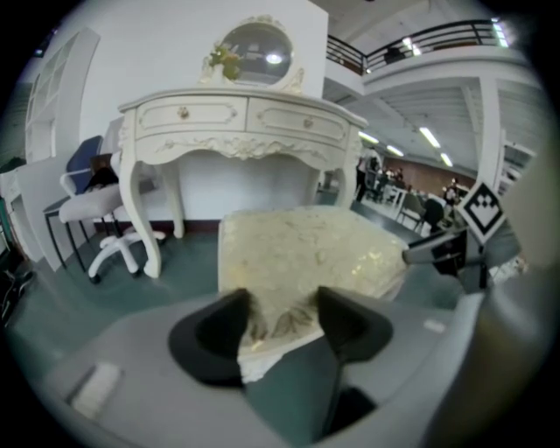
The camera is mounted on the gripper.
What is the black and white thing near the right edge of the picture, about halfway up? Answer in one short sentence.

It is a diamond-shaped marker with a black and white pattern.

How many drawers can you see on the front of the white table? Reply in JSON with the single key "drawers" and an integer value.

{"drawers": 2}

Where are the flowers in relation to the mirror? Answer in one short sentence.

The flowers are next to the mirror, at its left side.

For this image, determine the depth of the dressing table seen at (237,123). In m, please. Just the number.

0.344

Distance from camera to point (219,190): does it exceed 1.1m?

nope

